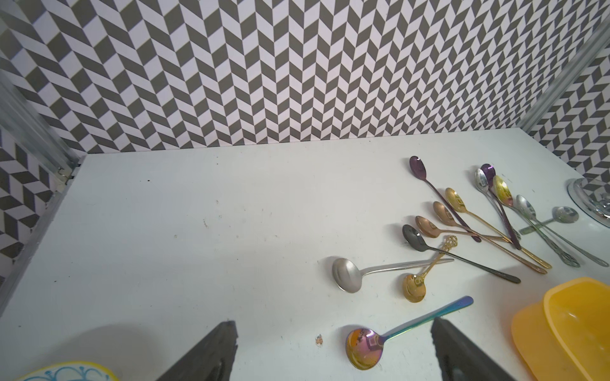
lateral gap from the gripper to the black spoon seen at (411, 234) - right 149 millimeters
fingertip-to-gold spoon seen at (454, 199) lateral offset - right 265 millimeters
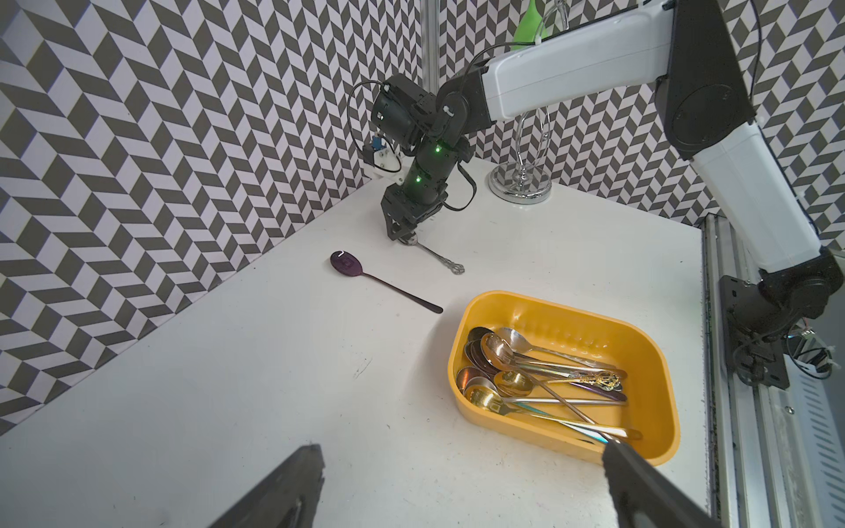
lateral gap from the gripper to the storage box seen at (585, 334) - right 197 millimeters
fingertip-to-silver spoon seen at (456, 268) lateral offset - right 26 millimeters
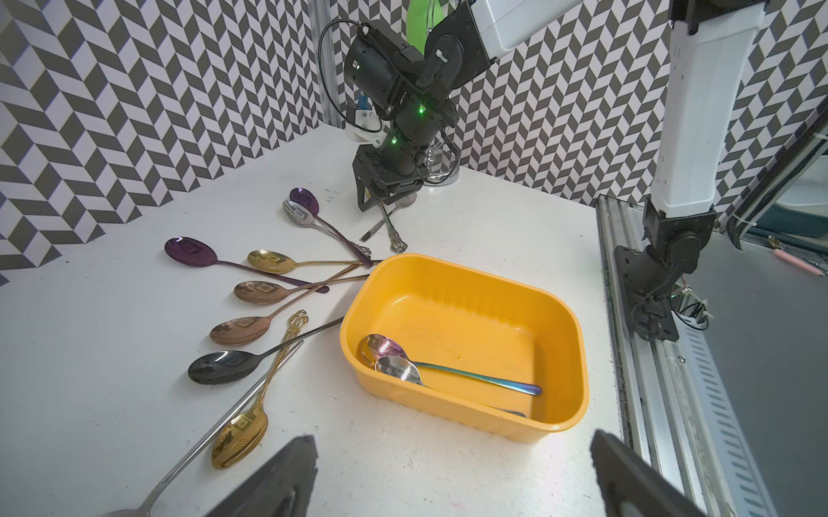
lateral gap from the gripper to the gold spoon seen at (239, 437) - left 168 millimeters
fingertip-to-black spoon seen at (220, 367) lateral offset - left 210 millimeters
